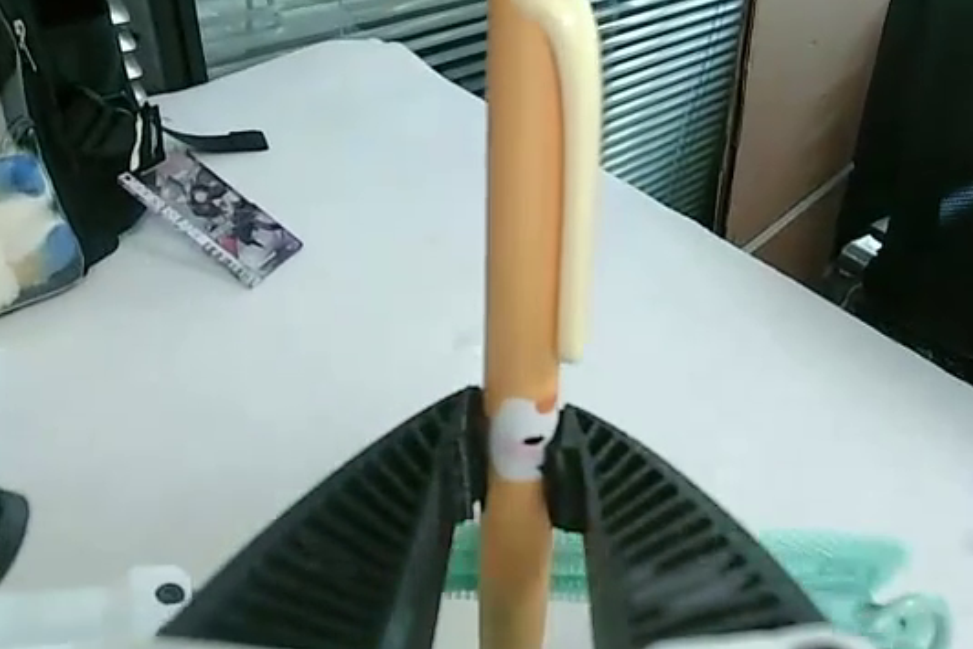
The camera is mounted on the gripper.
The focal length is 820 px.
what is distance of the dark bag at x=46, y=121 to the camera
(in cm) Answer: Approximately 42.3 centimeters.
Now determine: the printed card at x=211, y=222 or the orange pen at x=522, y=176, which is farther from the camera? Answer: The printed card.
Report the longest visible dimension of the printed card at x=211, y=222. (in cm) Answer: Approximately 9.4 centimeters.
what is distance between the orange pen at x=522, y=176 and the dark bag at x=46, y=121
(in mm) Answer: Approximately 407 millimeters.
